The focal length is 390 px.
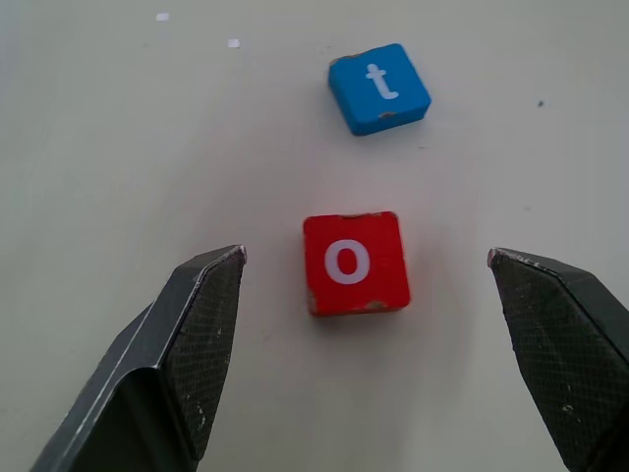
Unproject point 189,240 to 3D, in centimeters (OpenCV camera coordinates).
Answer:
(-4.2, 0.2, 13.5)

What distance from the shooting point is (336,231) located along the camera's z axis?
0.123 m

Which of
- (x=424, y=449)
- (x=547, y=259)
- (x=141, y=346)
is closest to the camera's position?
(x=141, y=346)

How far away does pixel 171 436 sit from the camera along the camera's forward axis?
62 millimetres

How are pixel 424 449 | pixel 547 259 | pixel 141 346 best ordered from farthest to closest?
pixel 424 449, pixel 547 259, pixel 141 346

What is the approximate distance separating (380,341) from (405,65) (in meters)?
0.108

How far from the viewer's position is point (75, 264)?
0.134 meters

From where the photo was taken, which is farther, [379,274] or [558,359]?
[379,274]

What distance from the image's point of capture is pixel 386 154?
0.152 meters

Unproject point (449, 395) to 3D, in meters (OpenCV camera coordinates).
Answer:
(0.043, 0.049, 0.118)

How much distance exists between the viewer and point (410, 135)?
15.5 cm

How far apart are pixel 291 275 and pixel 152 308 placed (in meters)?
0.067

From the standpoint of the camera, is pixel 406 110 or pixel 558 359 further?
pixel 406 110

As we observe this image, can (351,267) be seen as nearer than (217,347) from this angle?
No

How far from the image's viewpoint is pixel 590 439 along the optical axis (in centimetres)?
6.4

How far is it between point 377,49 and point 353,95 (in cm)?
2.6

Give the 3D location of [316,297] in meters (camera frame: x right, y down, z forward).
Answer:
(0.002, 0.018, 0.115)

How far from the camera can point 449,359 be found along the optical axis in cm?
12.1

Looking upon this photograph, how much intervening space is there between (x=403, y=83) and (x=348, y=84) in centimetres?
2.2

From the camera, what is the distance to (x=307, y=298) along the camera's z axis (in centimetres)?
12.8

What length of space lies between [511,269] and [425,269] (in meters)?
0.042

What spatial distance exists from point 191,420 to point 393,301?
7.0cm

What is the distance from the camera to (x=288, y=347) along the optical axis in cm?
12.1
